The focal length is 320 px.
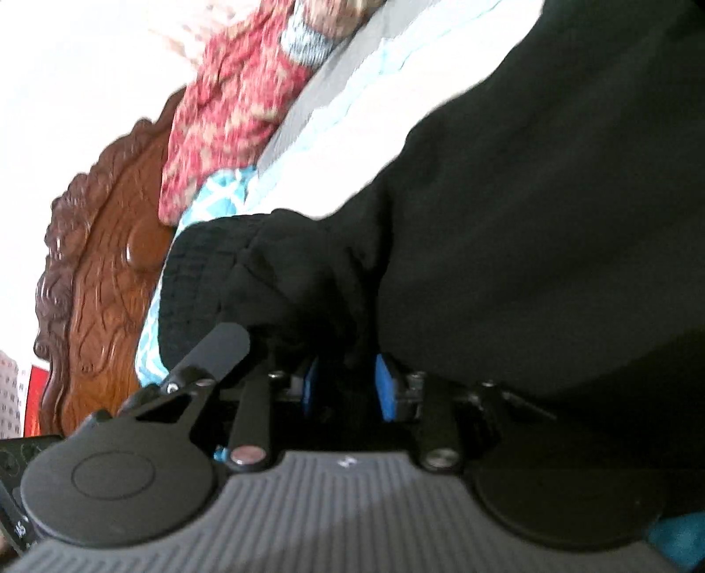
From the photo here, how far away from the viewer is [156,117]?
1.022 m

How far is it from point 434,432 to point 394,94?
0.309 m

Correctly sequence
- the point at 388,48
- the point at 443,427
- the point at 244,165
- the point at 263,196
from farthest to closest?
the point at 244,165, the point at 263,196, the point at 388,48, the point at 443,427

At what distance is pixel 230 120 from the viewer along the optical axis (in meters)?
0.716

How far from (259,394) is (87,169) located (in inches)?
49.44

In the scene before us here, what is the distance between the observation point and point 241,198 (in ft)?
2.408

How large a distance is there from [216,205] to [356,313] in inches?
26.76

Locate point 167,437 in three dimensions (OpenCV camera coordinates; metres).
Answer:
(-0.037, 0.032, 0.057)

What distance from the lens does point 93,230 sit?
31.64 inches

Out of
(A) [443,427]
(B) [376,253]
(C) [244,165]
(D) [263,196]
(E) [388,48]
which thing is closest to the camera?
(A) [443,427]

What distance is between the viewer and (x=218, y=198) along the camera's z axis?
28.88 inches

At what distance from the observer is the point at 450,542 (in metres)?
0.036

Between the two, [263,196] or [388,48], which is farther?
[263,196]

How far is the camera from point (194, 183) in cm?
81.0

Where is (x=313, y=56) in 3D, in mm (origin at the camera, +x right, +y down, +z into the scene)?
(-58, -422, 501)

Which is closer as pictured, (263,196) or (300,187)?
(300,187)

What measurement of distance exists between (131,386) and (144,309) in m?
0.241

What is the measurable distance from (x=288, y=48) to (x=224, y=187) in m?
0.371

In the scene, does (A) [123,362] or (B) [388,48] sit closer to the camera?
(B) [388,48]

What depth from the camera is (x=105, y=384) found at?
29.96 inches

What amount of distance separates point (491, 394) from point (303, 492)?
0.057 metres

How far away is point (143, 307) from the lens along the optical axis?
873mm

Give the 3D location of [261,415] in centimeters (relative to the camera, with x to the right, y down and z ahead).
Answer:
(-1.9, 3.0, 7.0)
